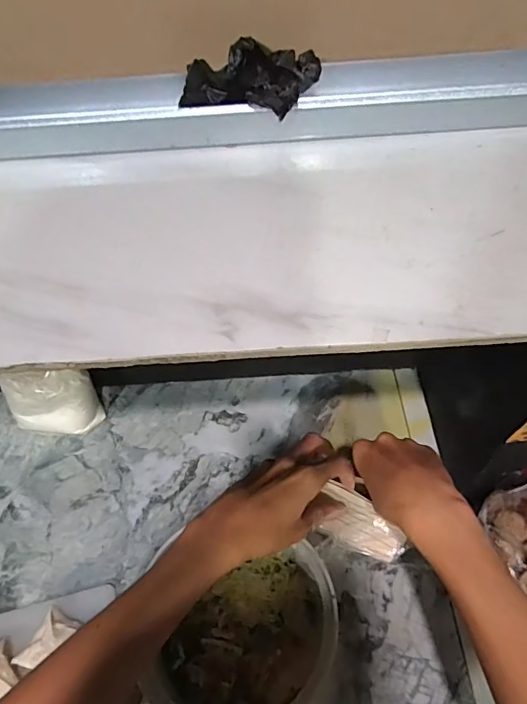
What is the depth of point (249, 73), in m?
0.400
